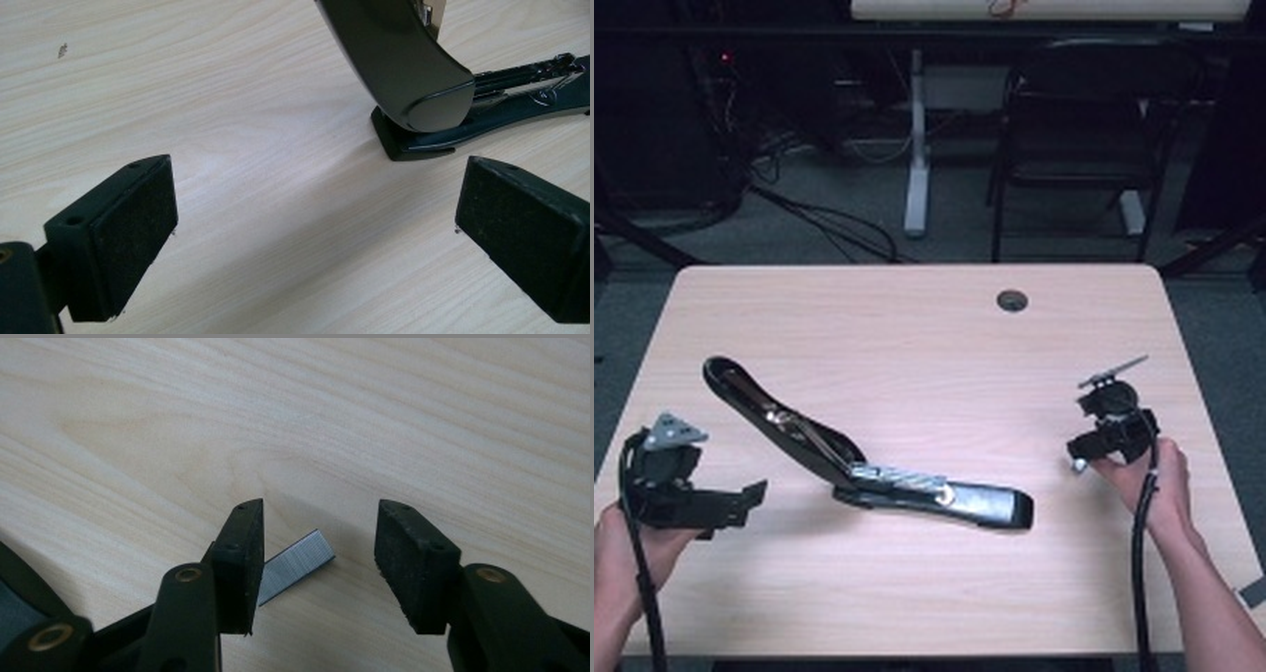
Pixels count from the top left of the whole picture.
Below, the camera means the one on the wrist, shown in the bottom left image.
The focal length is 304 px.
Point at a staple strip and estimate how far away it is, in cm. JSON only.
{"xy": [297, 568], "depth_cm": 11.2}
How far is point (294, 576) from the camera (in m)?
0.11
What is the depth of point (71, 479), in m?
0.13
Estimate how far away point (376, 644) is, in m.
0.12
